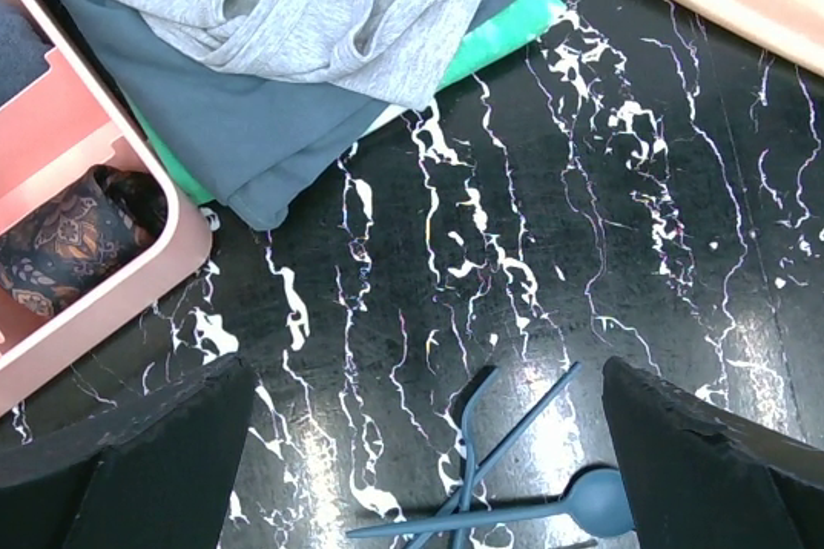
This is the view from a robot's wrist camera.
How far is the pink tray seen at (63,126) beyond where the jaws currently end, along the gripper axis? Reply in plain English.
The gripper's remaining advance to be level with the pink tray is 0.222 m.

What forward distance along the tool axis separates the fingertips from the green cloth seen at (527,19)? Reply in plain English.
Only counting the approach direction, the green cloth seen at (527,19) is forward of the fingertip plane by 0.286 m.

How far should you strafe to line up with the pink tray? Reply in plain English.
Compared with the fingertips, the pink tray sits off to the side by 0.224 m to the left.

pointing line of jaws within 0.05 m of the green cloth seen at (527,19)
no

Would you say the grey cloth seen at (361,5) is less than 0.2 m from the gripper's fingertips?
no

